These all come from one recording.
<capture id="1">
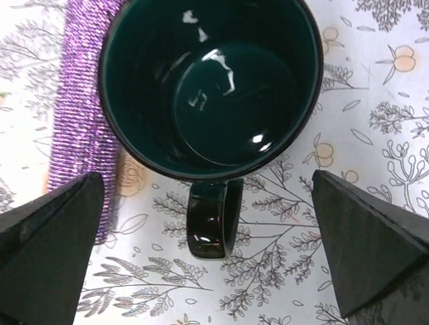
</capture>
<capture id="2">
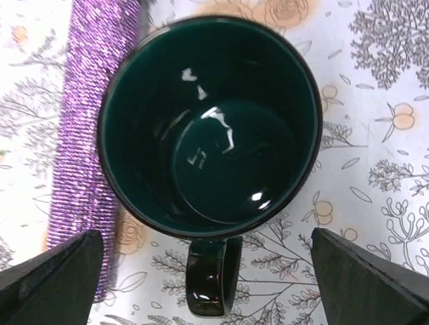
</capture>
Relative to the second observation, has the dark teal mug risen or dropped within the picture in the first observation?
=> Risen.
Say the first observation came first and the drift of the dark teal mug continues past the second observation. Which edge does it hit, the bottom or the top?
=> The bottom.
